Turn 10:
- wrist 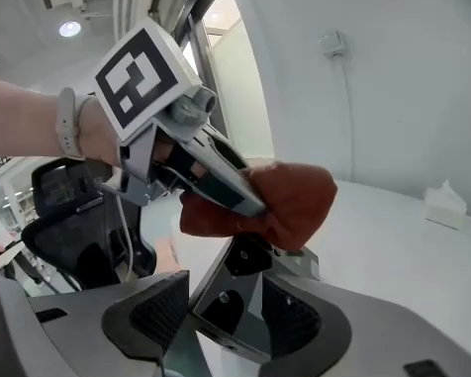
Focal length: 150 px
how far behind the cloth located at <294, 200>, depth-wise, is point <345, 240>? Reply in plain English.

Point <345, 240> sits 10.8 cm further back.

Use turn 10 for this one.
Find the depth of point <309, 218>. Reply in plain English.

Roughly 13.2 cm.

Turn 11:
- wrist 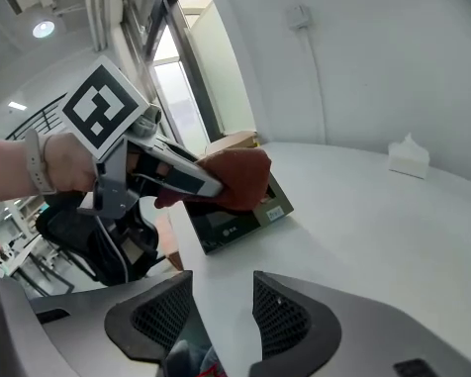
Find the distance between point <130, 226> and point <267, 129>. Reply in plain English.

It comes to 90.3 cm.

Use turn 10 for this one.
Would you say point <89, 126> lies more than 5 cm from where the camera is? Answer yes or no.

yes

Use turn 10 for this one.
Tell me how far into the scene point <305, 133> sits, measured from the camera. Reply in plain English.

61.9 cm, roughly.

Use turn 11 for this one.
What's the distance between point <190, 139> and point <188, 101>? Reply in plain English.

79.5 cm or so.

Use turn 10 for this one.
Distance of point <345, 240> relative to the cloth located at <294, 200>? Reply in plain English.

Best guess: 20.8 cm.

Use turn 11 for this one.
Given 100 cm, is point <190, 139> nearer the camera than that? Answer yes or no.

no

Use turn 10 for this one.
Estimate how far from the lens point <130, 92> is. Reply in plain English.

Its depth is about 7.8 cm.

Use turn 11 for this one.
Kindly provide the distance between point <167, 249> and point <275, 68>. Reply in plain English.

It's about 96.7 cm.

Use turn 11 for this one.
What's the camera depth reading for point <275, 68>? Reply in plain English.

56.7 cm, roughly.

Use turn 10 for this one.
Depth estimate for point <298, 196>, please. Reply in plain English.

Roughly 13.1 cm from the viewpoint.

